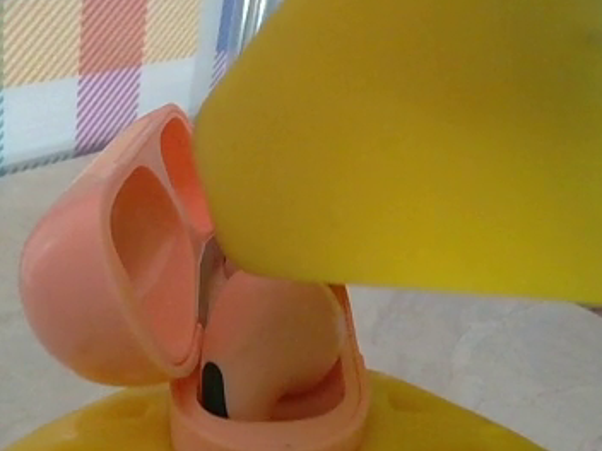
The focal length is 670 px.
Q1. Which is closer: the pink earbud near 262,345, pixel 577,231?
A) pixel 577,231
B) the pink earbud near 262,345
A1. A) pixel 577,231

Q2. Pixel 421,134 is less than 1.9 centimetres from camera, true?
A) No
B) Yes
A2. A) No

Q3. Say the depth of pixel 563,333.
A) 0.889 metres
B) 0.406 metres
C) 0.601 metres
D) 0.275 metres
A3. C) 0.601 metres

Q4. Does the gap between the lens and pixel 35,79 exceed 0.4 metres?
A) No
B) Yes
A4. B) Yes

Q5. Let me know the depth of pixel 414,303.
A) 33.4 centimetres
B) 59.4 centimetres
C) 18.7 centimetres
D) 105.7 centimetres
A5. B) 59.4 centimetres

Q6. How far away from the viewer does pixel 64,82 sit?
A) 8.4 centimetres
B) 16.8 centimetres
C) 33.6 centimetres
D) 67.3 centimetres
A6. D) 67.3 centimetres

